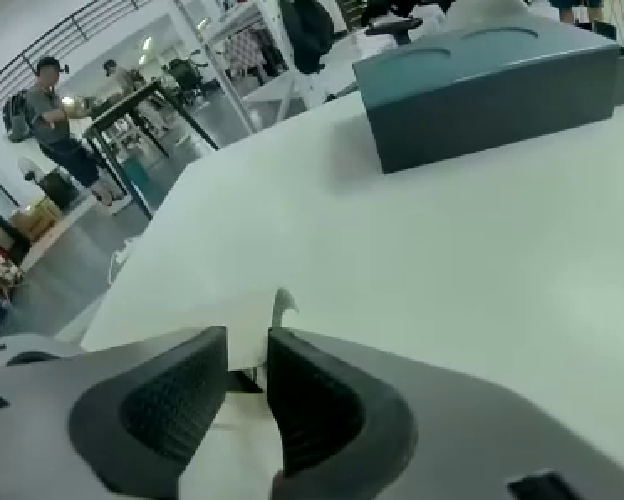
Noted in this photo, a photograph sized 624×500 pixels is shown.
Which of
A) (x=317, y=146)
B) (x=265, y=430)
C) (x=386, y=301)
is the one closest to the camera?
(x=265, y=430)

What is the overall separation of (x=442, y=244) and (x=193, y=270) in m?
0.226

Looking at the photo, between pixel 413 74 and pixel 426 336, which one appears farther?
pixel 413 74

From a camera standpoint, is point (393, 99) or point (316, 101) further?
point (316, 101)

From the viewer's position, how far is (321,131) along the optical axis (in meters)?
0.332

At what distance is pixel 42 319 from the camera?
125.8 cm

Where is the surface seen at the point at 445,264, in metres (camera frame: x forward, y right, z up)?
(0.162, 0.085, -0.011)

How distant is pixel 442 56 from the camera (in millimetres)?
193

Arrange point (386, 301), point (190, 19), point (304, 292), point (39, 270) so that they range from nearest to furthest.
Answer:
point (386, 301) → point (304, 292) → point (190, 19) → point (39, 270)

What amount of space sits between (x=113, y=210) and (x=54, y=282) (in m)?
0.887

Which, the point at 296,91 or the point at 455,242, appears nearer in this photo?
the point at 455,242

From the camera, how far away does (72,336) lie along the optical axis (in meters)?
1.042

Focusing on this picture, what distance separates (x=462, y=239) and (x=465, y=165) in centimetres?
7.6

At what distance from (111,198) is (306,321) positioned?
8.343 feet

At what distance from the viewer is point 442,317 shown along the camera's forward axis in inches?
5.66

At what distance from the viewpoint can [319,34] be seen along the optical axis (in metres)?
0.576

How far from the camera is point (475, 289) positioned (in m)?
0.145

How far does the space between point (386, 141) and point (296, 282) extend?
138 mm

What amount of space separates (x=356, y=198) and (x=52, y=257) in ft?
11.297

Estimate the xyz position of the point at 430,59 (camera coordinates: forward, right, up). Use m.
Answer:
(0.196, 0.121, 0.169)

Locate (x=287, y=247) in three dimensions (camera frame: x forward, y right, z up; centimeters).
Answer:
(22.3, -2.1, 0.2)

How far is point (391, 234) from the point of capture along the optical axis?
191 millimetres

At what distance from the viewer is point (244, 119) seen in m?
1.161
